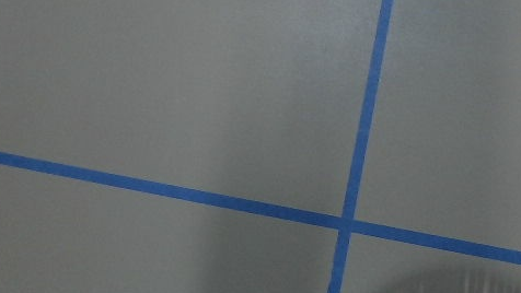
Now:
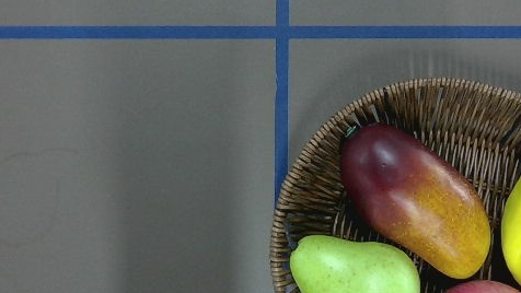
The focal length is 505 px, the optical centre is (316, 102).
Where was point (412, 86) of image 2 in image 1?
out of view
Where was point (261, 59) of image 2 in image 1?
[321, 247]
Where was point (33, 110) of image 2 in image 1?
[102, 255]
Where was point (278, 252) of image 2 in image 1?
out of view
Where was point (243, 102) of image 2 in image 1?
[296, 287]
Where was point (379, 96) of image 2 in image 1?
out of view
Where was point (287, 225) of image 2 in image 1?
out of view
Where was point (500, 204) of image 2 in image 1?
out of view
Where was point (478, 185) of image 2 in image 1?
out of view
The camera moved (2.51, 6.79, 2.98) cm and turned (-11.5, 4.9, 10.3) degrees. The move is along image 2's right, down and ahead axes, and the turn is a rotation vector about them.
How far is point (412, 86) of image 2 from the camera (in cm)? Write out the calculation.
Same point in image 1: out of view, so can't triangulate
Estimated depth ≈ 34.9 cm
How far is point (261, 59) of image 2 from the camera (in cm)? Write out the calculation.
Same point in image 1: (321, 247)
Lens distortion: small
Corrected for the turn = (321, 247) rotated by (11.5, -4.9, -10.3) degrees = (294, 143)
Disparity in y = 143 - 59 = 84 px
Pixels from centre = 143 - 102 = 41 px
Depth = (focal length × move down - pixels from centre × move ahead) / disparity = (505 × 6.79 - 41 × 2.98) / 84 = (3428.95 - 122.18) / 84 = 3306.77 / 84 = 39.4 cm
